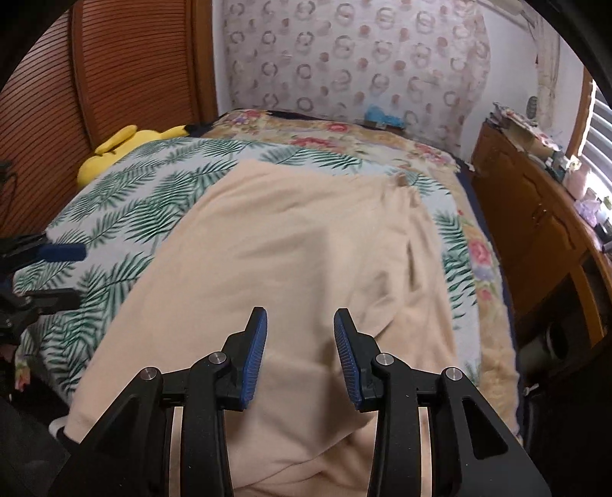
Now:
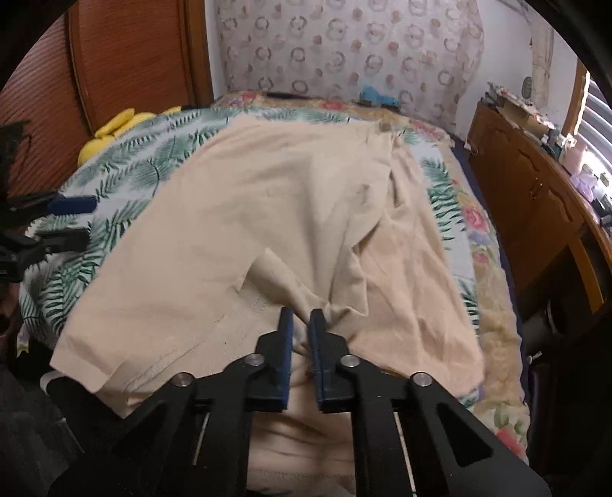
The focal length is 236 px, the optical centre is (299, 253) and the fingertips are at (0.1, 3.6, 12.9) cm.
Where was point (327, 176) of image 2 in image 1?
[340, 253]
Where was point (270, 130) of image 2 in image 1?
[278, 183]
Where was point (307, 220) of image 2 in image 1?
[319, 313]
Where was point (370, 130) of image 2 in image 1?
[386, 186]
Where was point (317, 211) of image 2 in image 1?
[330, 303]
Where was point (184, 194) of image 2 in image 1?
[186, 258]
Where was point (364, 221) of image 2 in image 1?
[379, 319]
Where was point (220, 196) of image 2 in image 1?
[225, 268]
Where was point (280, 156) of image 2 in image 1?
[289, 220]
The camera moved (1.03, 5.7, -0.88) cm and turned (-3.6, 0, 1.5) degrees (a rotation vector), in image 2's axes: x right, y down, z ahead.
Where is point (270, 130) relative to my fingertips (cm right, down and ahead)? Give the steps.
In image 1: (278, 183)
Lens distortion: too large to triangulate
Depth ≈ 28.0 cm
Right of the camera ≈ -3.9 cm
Down from the camera ≈ -16.2 cm
From the fingertips = (right, down, depth) − fingertips = (-3.9, -16.2, 28.0) − (0.1, 3.6, 12.9) = (-4.0, -19.8, 15.1) cm
Between the fingers? no
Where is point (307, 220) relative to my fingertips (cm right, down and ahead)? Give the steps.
In image 1: (319, 313)
Lens distortion: small
Corrected for the turn = (319, 313) rotated by (3.6, 0, -1.5) degrees = (320, 297)
Parallax in y = 297 − 220 = 77 px
Pixels from centre = 297 − 253 = 44 px
Depth = (focal length × move down − pixels from centre × move ahead) ÷ parallax = (236 × 5.7 − 44 × (-0.88)) ÷ 77 = (1345.2 − (-38.72)) ÷ 77 = 1383.92 ÷ 77 = 18.0 cm
Right of the camera = (x − centre x) × depth ÷ focal length = (307 − 299) × 18.0 ÷ 236 = 0.6 cm
Down from the camera = (y − centre y) × depth ÷ focal length = (220 − 253) × 18.0 ÷ 236 = -2.5 cm
From the fingertips = (right, down, depth) − fingertips = (0.6, -2.5, 18.0) − (0.1, 3.6, 12.9) = (0.5, -6.1, 5.1) cm
Between the fingers? no
